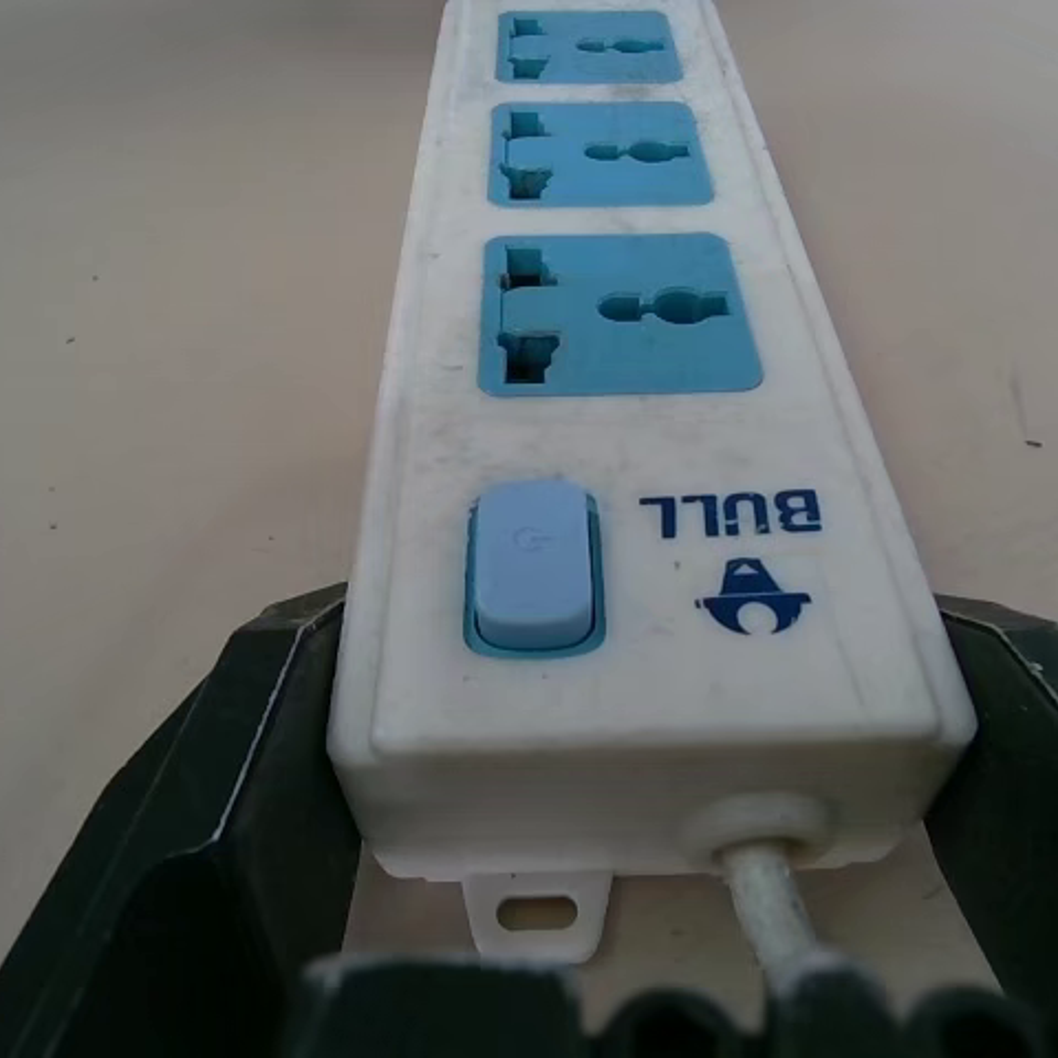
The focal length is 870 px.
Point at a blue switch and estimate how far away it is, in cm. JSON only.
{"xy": [530, 569], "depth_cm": 7.6}
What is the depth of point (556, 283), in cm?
10.8
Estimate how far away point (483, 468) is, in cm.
8.8
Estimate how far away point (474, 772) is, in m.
0.070
